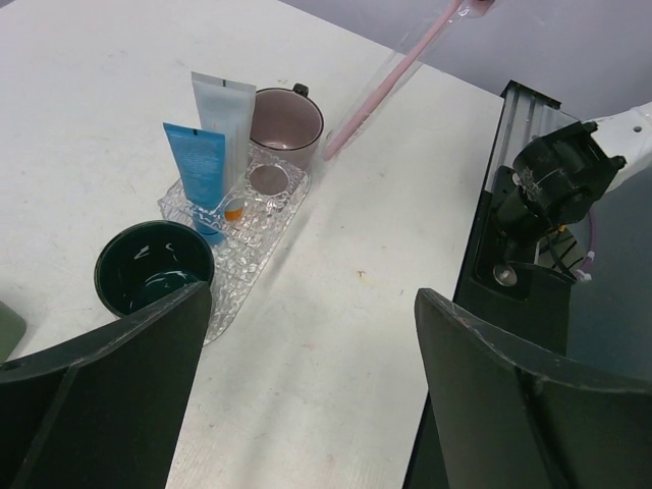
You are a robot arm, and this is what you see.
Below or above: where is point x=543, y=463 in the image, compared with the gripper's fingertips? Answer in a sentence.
In the image, point x=543, y=463 is below the gripper's fingertips.

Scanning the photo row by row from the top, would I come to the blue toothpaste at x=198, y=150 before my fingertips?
Yes.

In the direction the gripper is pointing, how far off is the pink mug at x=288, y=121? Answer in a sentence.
In the pointing direction, the distance still to close between the jaws and the pink mug at x=288, y=121 is 12.7 inches.

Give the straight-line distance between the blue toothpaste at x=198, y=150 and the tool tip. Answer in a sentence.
Distance from the claw tips to the blue toothpaste at x=198, y=150 is estimated at 8.0 inches.

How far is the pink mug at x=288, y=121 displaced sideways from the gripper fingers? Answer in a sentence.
Relative to the jaws, the side-to-side position of the pink mug at x=288, y=121 is 1.6 inches to the left.

